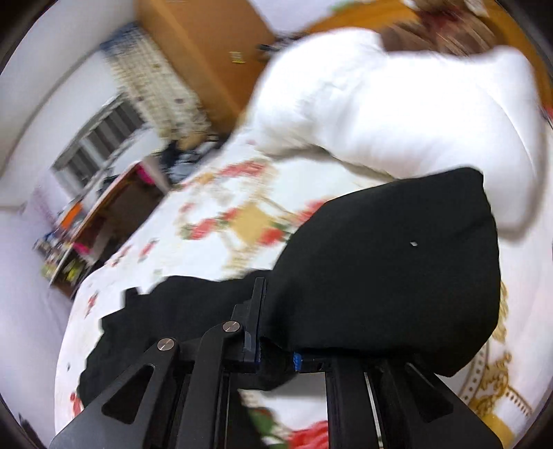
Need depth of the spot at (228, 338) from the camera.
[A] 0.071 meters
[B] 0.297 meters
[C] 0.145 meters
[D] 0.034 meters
A
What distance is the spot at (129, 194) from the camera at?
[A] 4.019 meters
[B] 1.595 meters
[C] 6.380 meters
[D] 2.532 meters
B
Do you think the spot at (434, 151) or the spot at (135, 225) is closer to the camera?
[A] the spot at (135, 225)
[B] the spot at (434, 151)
B
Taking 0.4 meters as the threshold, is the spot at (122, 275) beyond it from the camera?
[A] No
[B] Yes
B
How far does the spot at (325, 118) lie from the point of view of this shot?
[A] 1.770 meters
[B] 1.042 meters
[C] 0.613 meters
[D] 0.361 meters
D
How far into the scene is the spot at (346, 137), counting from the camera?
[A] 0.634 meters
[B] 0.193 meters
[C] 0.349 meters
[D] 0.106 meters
C
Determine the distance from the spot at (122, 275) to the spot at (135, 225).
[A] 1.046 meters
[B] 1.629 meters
A
